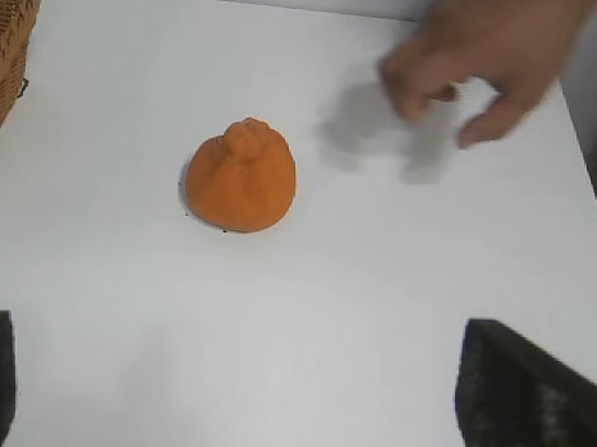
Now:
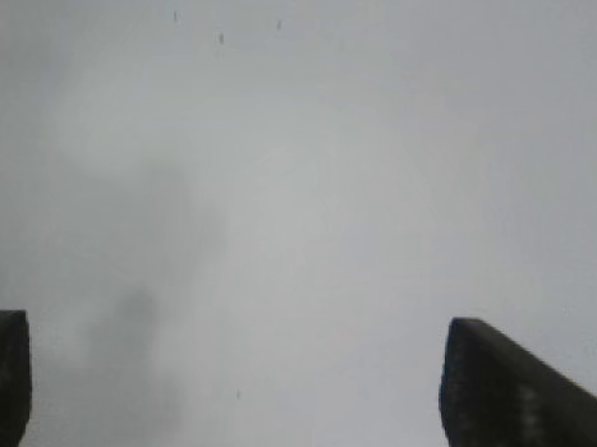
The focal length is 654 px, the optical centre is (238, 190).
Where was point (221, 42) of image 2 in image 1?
[229, 252]
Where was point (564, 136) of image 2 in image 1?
[527, 332]
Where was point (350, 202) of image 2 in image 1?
[344, 386]
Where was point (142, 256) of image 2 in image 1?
[155, 432]
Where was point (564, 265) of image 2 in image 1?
hidden
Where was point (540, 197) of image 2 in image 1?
hidden
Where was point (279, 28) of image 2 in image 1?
[277, 242]
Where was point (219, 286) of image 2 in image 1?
out of view
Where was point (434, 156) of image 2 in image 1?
[415, 347]
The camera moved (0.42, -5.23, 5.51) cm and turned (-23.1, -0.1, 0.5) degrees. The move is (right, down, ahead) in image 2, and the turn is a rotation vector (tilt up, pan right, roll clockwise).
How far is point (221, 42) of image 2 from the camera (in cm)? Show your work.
Same point in image 1: (229, 252)
Lens distortion: small
With the camera's turn undone = (229, 252) rotated by (23.1, 0.1, -0.5) degrees = (229, -18)
Disparity in y = -18 - 42 = -60 px
Pixels from centre = -18 - 190 = -208 px
Depth = (focal length × move down - pixels from centre × move ahead) / disparity = (654 × (-5.23) - (-208) × 5.51) / (-60) = (-3420.42 - (-1146.08)) / (-60) = -2274.34 / (-60) = 37.9 cm
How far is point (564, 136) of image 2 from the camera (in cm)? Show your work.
Same point in image 1: (527, 332)
Lens distortion: small
With the camera's turn undone = (527, 332) rotated by (23.1, 0.1, -0.5) degrees = (527, 62)
Disparity in y = 62 - 136 = -74 px
Pixels from centre = 62 - 190 = -128 px
Depth = (focal length × move down - pixels from centre × move ahead) / disparity = (654 × (-5.23) - (-128) × 5.51) / (-74) = (-3420.42 - (-705.28)) / (-74) = -2715.14 / (-74) = 36.7 cm
